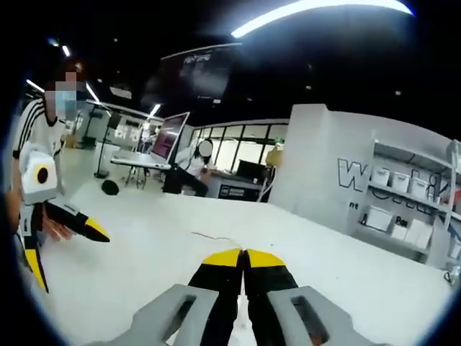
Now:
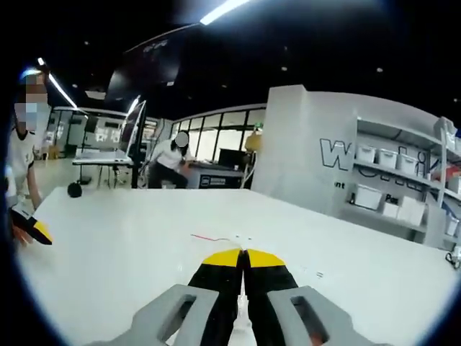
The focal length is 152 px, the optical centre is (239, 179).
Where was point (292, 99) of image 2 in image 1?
[313, 118]
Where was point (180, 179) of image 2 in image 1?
[200, 186]
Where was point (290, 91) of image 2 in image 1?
[312, 109]
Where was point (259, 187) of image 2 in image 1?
[276, 201]
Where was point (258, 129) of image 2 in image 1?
[279, 144]
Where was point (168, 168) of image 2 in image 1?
[189, 174]
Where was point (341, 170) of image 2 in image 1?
[355, 191]
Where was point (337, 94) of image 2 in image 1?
[357, 115]
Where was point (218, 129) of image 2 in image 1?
[239, 140]
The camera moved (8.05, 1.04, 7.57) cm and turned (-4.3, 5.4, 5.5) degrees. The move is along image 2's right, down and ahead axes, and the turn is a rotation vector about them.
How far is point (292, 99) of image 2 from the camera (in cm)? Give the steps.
Same point in image 1: (313, 118)
Lens distortion: too large to triangulate
Estimated depth ≈ 251.4 cm
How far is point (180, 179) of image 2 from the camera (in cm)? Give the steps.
Same point in image 1: (200, 186)
Lens distortion: small
With the camera's turn undone = (200, 186) rotated by (4.3, -5.4, -5.5) degrees = (185, 179)
Disparity in x = 185 - 180 = 5 px, too small to triangulate
Estimated depth ≈ 223.9 cm
